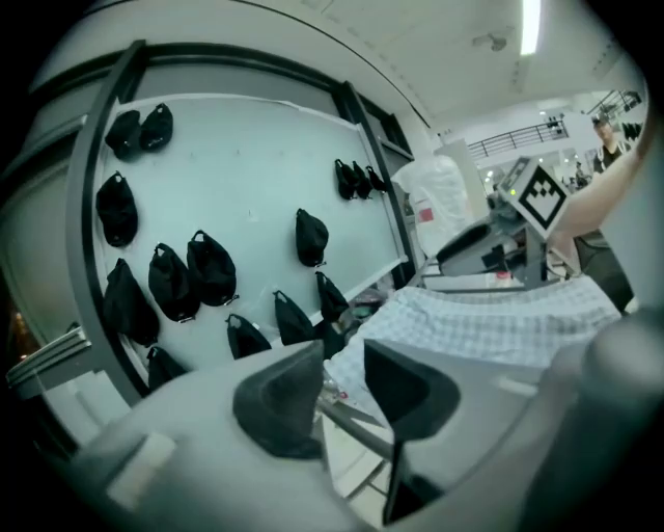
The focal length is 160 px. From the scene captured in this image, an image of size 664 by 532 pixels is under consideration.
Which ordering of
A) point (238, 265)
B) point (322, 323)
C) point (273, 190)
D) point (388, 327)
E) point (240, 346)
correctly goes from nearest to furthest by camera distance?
point (388, 327) < point (240, 346) < point (238, 265) < point (273, 190) < point (322, 323)

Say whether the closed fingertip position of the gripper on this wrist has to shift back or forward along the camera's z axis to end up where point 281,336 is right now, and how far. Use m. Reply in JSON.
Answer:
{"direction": "forward", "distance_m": 0.443}

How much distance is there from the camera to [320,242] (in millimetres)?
634

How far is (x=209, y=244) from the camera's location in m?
0.419

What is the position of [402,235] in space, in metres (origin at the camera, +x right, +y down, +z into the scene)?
(0.499, -0.218, 1.195)

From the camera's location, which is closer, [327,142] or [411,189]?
[411,189]

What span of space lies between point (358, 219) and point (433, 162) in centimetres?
53.4

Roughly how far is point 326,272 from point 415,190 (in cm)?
55.8

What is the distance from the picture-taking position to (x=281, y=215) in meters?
0.641

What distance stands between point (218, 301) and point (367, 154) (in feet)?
4.565

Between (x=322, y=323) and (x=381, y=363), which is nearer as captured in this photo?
(x=381, y=363)

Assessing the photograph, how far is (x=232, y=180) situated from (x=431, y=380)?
2.460 ft

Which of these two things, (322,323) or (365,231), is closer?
(322,323)

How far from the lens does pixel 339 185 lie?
2.852 feet

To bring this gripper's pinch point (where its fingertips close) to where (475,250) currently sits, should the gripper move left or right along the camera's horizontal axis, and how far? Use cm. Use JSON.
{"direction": "right", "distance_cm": 16.2}

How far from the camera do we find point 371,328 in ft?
0.962

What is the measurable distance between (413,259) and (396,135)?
1.775 meters

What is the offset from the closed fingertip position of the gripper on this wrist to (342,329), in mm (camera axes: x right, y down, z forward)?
(16, 423, 948)

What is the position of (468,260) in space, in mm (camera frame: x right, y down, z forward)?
(164, -3, 167)

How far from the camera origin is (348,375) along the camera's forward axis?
216 mm

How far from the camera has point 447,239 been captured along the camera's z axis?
57.4 cm

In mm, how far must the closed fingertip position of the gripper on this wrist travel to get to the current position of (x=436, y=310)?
250

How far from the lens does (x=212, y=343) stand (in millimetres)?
419

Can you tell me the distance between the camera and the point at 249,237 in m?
0.548

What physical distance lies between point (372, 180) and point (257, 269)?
1007 mm

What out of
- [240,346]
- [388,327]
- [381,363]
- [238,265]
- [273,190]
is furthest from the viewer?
[273,190]

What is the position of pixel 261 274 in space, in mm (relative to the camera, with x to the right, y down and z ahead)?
(-299, 47, 569)
